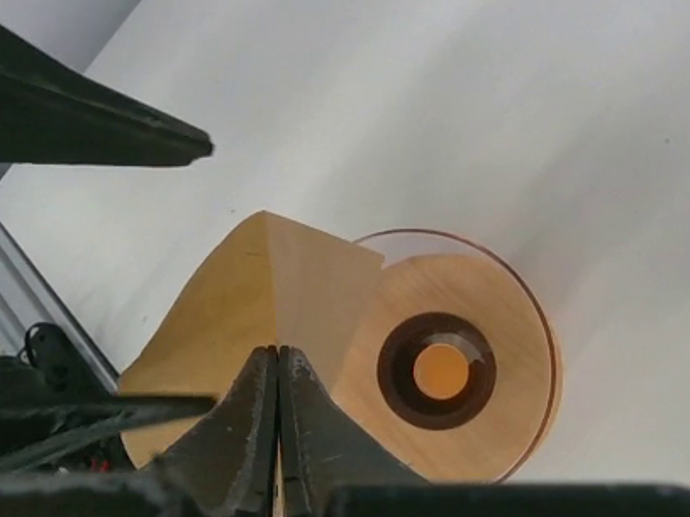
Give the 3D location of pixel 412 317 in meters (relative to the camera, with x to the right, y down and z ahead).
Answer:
(0.034, 0.030, 0.349)

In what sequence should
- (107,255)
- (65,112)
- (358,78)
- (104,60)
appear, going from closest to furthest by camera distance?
(65,112), (358,78), (107,255), (104,60)

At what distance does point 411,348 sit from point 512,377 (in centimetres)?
5.3

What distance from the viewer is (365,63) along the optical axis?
54.5cm

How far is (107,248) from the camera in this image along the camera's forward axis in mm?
588

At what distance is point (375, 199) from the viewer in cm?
52.0

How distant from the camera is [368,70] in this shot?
543mm

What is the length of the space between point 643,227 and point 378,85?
8.72 inches

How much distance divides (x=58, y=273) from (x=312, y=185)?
0.854 feet

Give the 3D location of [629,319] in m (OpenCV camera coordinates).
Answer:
(0.184, 0.040, 0.451)

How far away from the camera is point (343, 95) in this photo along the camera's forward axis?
0.55 m

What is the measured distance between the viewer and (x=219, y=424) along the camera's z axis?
96 millimetres

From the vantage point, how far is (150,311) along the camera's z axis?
562 mm

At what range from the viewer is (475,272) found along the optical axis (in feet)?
1.13

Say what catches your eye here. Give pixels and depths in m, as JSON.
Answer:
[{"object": "filter", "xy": [228, 309], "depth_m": 0.149}, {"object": "dripper", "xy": [489, 426], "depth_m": 0.328}]

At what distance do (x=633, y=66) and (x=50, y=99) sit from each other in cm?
44.1

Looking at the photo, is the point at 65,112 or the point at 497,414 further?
the point at 497,414

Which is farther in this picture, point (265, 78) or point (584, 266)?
point (265, 78)
